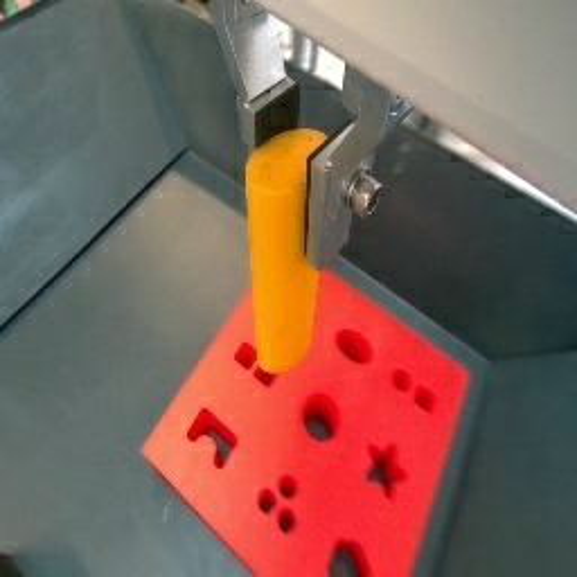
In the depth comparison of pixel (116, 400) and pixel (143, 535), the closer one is pixel (143, 535).
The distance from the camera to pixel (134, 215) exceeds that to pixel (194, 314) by 2.6 inches.
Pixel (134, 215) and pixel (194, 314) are 6.3 inches apart.
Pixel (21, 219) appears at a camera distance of 16.7 inches.
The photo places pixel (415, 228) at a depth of 15.8 inches.
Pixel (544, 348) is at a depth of 14.7 inches.
